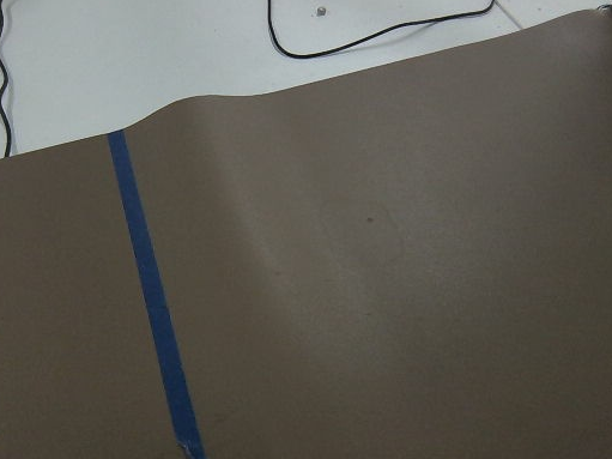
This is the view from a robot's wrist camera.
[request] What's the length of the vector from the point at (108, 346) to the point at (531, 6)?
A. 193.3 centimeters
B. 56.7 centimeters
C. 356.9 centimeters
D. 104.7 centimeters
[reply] B
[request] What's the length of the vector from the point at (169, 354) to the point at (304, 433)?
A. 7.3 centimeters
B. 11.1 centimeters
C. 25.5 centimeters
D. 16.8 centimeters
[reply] A
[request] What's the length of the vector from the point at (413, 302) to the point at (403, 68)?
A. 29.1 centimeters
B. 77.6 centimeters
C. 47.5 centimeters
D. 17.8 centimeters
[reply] D
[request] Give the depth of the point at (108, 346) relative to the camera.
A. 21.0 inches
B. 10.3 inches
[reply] B
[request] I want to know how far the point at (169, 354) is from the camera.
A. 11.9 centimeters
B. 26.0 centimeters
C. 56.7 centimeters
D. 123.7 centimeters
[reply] B
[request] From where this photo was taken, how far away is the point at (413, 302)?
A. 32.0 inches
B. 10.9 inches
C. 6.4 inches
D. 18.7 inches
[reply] B
